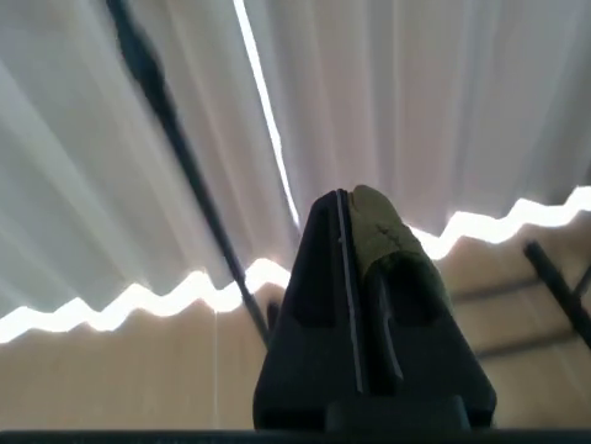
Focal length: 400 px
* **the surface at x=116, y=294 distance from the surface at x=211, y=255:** 338 millimetres
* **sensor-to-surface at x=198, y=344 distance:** 1057 millimetres
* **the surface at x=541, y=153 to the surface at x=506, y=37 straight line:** 341 millimetres
